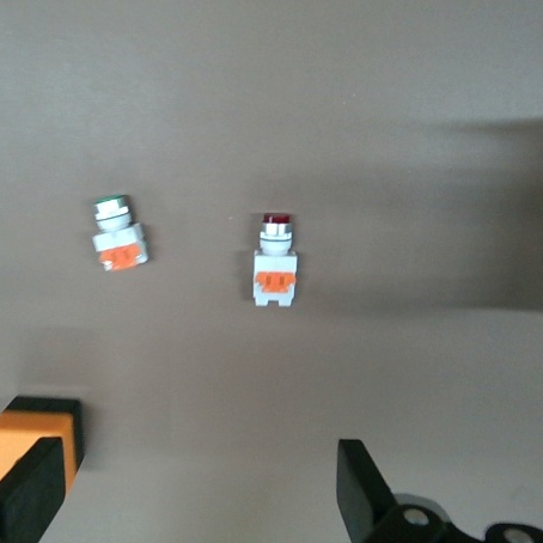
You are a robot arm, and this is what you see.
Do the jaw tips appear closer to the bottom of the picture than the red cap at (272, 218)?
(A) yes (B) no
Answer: A
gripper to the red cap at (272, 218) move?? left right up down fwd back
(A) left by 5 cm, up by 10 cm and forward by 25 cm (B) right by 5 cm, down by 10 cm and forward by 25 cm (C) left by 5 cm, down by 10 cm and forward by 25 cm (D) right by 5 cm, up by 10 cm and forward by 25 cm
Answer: D
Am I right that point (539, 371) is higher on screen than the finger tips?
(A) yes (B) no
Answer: A
